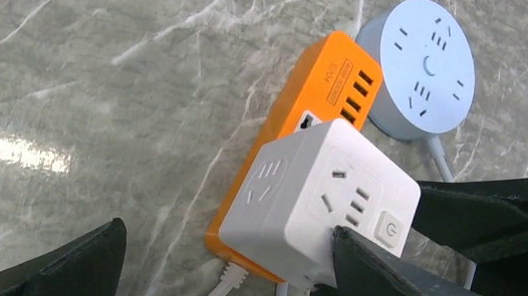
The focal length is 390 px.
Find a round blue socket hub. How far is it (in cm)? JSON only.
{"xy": [425, 64], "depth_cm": 28.2}
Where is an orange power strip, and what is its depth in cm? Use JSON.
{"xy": [324, 93], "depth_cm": 23.9}
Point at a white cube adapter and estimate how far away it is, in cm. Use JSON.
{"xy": [324, 194], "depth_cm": 15.3}
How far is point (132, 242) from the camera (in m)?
0.22
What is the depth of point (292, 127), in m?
0.23
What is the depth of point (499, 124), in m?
0.37
